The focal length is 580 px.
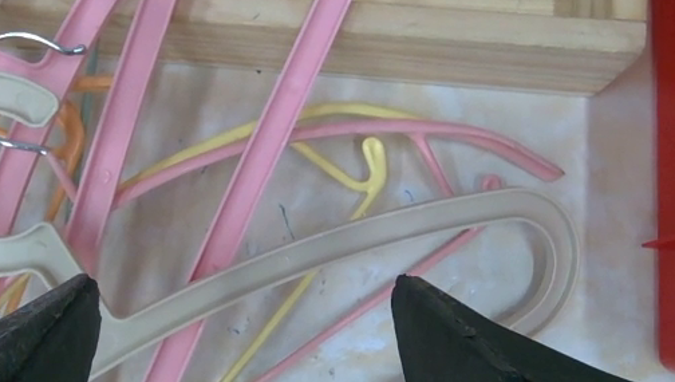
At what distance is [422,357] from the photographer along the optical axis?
12.6cm

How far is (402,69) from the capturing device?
31.4 cm

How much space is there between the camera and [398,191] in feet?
1.040

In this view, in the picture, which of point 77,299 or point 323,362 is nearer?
point 77,299

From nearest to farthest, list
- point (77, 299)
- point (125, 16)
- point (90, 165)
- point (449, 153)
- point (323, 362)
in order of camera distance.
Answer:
point (77, 299) → point (90, 165) → point (125, 16) → point (323, 362) → point (449, 153)

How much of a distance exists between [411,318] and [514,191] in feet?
0.640

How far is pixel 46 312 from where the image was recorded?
0.105 m

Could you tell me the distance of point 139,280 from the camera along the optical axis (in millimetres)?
302

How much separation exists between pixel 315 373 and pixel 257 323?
3.9 cm

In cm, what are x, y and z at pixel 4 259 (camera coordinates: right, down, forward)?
(-13.1, 2.7, 21.3)

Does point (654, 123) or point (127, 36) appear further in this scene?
point (654, 123)

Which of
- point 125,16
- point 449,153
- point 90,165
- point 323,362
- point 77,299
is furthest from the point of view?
point 449,153

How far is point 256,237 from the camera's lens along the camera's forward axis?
1.015 feet

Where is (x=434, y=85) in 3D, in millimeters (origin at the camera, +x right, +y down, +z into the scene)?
(52, -58, 327)

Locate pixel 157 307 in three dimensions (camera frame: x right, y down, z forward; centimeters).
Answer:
(-7.6, 4.9, 23.6)

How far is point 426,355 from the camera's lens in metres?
0.123

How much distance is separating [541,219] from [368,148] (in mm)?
97

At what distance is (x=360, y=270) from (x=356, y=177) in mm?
50

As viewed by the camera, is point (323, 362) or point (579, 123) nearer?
point (323, 362)

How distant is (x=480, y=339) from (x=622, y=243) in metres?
0.243

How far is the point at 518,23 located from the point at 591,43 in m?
0.033

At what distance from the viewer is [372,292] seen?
0.305 m

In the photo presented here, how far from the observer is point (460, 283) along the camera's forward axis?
1.006ft
